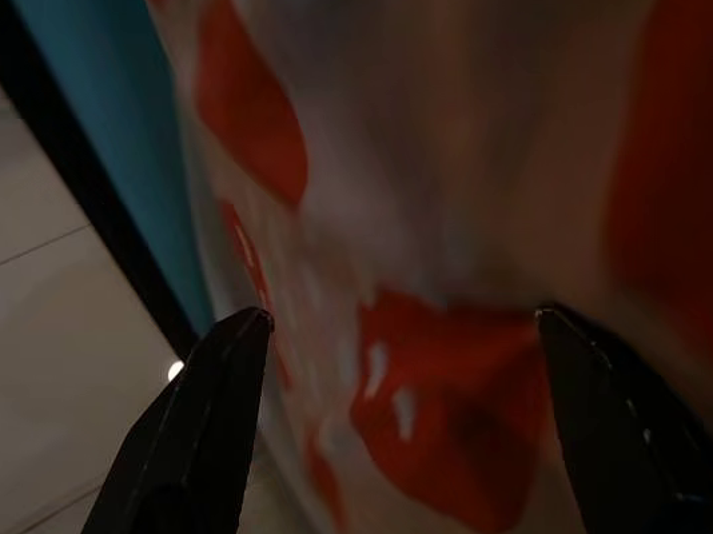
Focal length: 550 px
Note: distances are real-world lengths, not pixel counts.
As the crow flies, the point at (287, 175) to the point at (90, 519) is 93 millimetres.
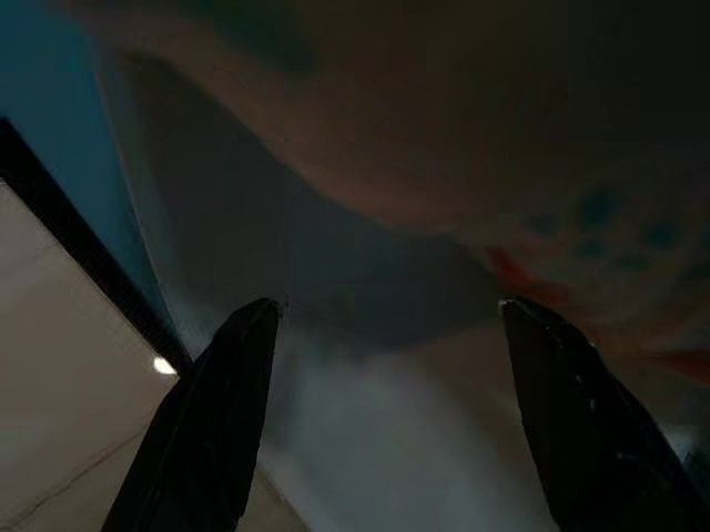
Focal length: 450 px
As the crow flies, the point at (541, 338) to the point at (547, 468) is 26 millimetres.
